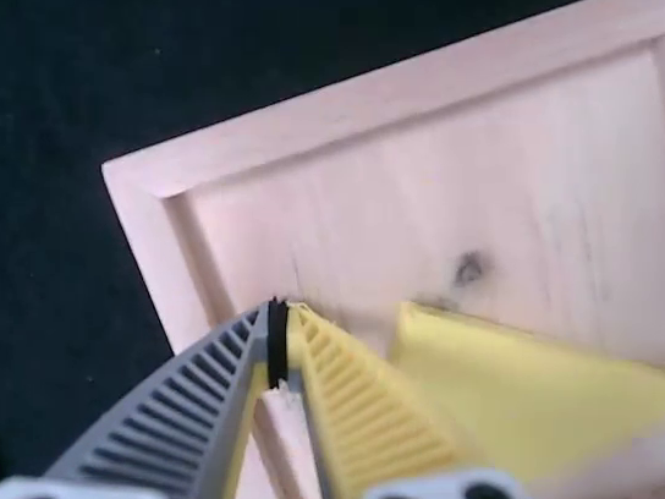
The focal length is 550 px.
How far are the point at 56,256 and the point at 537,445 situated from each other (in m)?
0.116

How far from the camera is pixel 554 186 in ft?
0.373

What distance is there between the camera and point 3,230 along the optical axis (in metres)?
0.120

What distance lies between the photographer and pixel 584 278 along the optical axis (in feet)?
0.393

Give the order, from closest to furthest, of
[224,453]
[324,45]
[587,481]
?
[224,453]
[324,45]
[587,481]

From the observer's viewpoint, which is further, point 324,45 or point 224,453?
point 324,45

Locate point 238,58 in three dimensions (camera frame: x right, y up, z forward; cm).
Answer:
(-1.9, 3.9, 11.2)

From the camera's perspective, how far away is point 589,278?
0.120 m

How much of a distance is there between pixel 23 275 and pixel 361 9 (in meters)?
0.092

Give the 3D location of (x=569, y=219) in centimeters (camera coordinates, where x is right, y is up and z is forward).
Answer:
(4.8, 0.6, 11.6)

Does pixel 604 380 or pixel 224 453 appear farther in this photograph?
pixel 604 380

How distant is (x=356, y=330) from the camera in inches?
4.89

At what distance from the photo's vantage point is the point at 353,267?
118mm

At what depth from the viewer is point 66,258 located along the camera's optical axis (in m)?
0.121

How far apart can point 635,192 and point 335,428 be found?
0.076 meters

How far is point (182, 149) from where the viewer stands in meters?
0.109

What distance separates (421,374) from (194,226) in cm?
6.0

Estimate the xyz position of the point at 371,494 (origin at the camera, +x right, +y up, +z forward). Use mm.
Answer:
(5, -31, 73)

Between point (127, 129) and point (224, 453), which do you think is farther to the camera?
point (127, 129)

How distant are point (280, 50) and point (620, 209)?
2.98 inches

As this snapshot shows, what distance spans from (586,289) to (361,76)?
65mm

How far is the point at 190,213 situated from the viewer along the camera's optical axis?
0.114 meters

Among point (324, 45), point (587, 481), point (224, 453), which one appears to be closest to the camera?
point (224, 453)
